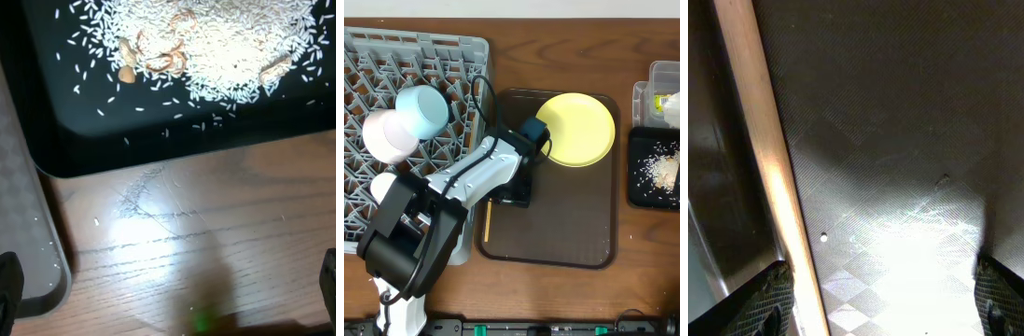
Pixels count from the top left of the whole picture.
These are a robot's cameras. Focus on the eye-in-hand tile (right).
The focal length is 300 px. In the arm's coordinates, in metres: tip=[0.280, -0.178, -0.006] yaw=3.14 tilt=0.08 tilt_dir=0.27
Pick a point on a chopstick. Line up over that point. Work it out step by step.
Chopstick: at (769, 160)
Going straight down, the gripper lands at: (877, 266)
Gap right in the picture ~ -0.028 m
Gap up in the picture ~ 0.039 m
Picture right, in the arm's axes = (cos(yaw), sin(yaw)) = (cos(3.14), sin(3.14)) = (-1.000, 0.002)
Picture up, in the arm's axes = (-sin(yaw), cos(yaw)) = (-0.002, -1.000)
Move = gap right * picture right + gap up * picture up = -0.028 * (-1.000, 0.002) + 0.039 * (-0.002, -1.000) = (0.028, -0.039) m
Goal = tip + move = (0.280, -0.178) + (0.028, -0.039) = (0.308, -0.217) m
Distance to move = sqrt(0.028**2 + (-0.039)**2) = 0.048 m
Already lined up (within 0.02 m)? 0.048 >= 0.02, so no
